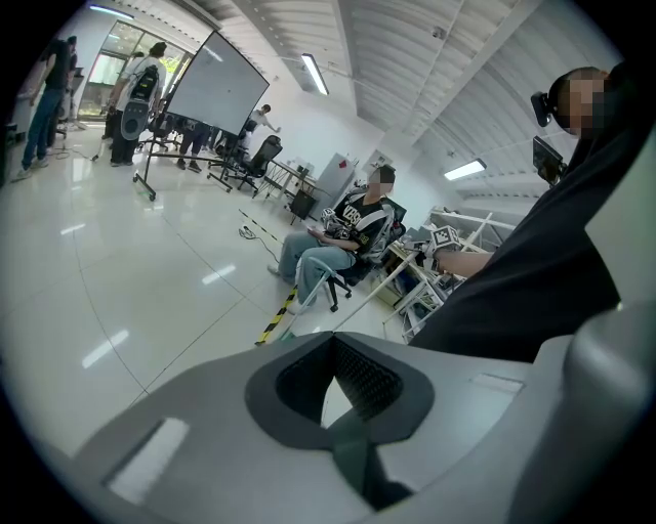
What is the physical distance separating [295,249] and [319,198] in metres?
2.525

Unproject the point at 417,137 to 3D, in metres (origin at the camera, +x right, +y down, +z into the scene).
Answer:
(1.820, -2.530, 2.487)

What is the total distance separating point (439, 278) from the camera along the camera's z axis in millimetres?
1979

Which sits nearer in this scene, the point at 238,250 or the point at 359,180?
the point at 238,250

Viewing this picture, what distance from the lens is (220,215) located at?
1.563 m

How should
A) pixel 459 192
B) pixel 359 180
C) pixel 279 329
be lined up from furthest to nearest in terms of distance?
1. pixel 459 192
2. pixel 359 180
3. pixel 279 329

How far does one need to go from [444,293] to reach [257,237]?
6.846 ft

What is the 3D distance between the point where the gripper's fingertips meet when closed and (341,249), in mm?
1077

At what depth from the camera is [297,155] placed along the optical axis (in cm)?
356.9

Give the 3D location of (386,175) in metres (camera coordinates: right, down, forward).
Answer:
(0.424, -0.625, 1.044)

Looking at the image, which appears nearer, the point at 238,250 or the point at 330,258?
the point at 330,258

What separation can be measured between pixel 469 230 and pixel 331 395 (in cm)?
335.5

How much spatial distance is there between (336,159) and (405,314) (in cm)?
332.9

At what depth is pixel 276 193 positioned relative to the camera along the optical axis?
11.387ft

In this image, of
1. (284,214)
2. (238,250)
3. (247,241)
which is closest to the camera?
(238,250)

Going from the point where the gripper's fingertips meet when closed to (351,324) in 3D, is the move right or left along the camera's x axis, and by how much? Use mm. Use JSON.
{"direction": "right", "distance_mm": 198}

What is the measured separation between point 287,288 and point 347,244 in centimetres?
67.5

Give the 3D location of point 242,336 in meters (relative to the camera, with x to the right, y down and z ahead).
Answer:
(-0.528, 0.469, 0.800)

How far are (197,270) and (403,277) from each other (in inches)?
139.19

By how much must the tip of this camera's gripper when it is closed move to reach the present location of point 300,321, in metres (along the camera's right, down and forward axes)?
(-0.241, 0.449, 1.048)

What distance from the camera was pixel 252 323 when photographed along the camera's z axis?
90.5 cm

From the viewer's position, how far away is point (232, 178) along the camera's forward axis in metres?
2.638

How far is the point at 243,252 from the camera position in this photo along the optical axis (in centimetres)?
136.8

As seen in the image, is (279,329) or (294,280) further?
(294,280)

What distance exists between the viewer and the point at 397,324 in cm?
196.5

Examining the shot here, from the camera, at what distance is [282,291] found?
1.301m

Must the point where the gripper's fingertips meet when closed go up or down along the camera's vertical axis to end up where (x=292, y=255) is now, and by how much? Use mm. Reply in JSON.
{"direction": "up", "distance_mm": 76}
